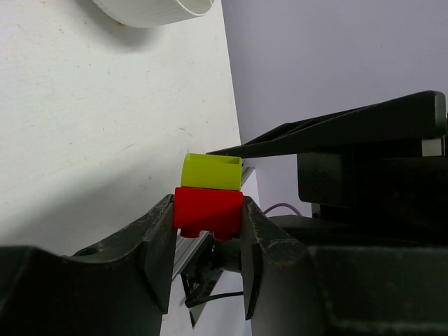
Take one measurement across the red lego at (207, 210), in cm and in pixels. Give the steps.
Real size ≈ 2.0 cm
Edges: (206, 229), (209, 189)
Apparent size = √((209 − 206)² + (229 − 189)²) = 40 px
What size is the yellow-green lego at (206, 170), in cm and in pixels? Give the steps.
Real size ≈ 3.1 cm
Edges: (183, 169), (242, 174)
Apparent size = √((242 − 183)² + (174 − 169)²) = 59 px
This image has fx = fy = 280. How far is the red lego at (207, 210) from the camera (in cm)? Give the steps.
Depth = focal length × real size / apparent size = 280 × 2.0 / 40 = 14.0 cm
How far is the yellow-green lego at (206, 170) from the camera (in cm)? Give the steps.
Depth = focal length × real size / apparent size = 280 × 3.1 / 59 = 14.7 cm
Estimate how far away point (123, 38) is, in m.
0.304
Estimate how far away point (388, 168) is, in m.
0.152
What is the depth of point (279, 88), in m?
0.617
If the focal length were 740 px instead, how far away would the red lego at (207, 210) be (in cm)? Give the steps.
Depth = focal length × real size / apparent size = 740 × 2.0 / 40 = 37.0 cm
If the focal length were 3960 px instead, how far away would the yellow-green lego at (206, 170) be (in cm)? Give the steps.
Depth = focal length × real size / apparent size = 3960 × 3.1 / 59 = 208.1 cm
